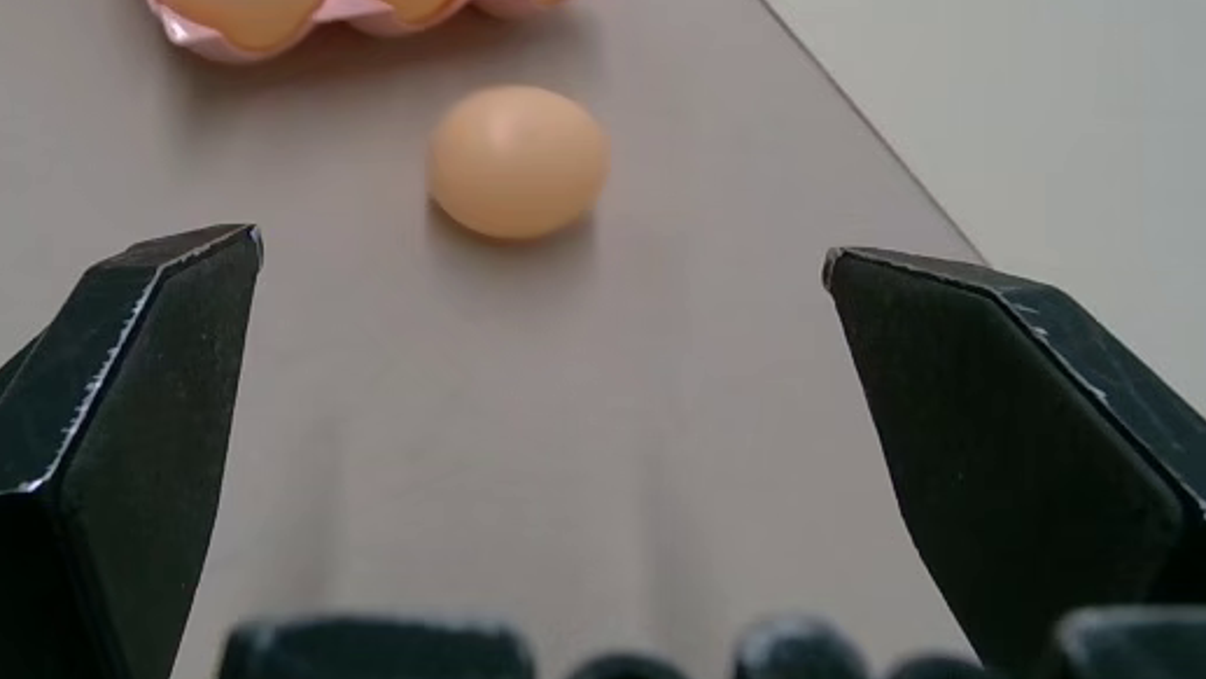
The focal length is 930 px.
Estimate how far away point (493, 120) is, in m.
0.226
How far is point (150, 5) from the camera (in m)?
0.258
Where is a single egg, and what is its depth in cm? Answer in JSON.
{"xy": [519, 162], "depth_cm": 22.4}
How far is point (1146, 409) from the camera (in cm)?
6.3
